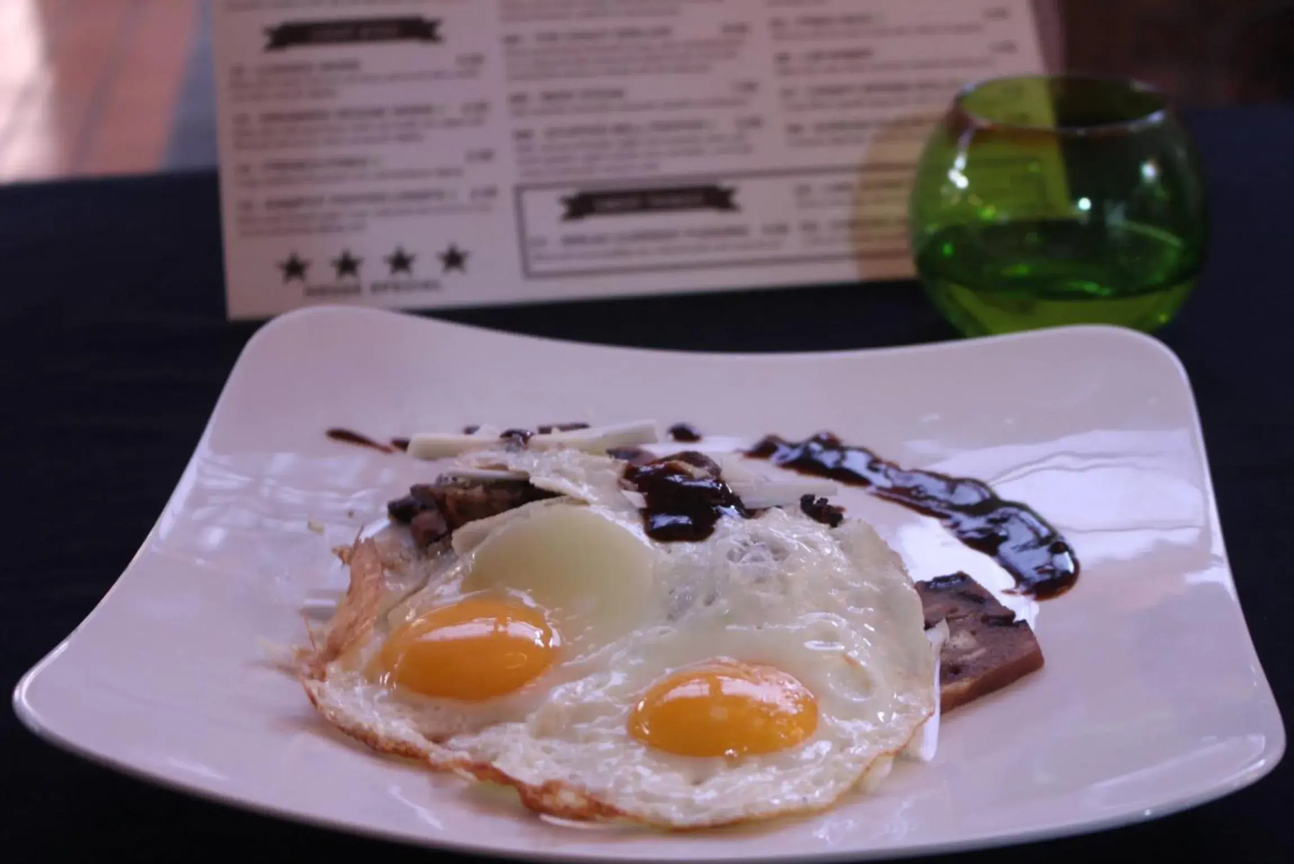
Input: Not the pixel distance, the real one: how far is the egg yolk near <725, 711> from the green glass rim near <1105, 84>?
Output: 288 millimetres
Input: Depth to the fried egg near <633, 657>, please.
Output: 449 millimetres
Input: How far is the green glass tumbler near <1059, 207> located from the fried egg near <633, 657>?
Output: 226 millimetres
Input: which one is more distant the green glass tumbler near <1059, 207> or the egg yolk near <725, 711>
Output: the green glass tumbler
Input: Estimate the depth separation of the spot at <981, 28> relative to the spot at <1012, 725>.
Output: 260 millimetres
Input: What's the camera depth reading for the green glass rim near <1105, 84>?
Output: 632 millimetres
